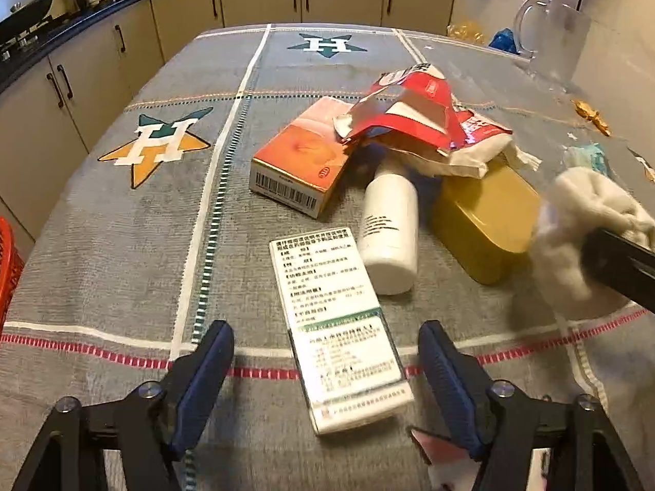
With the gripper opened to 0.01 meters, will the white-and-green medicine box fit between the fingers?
No
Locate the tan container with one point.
[483, 224]
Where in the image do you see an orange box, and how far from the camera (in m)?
[300, 157], 0.176 meters
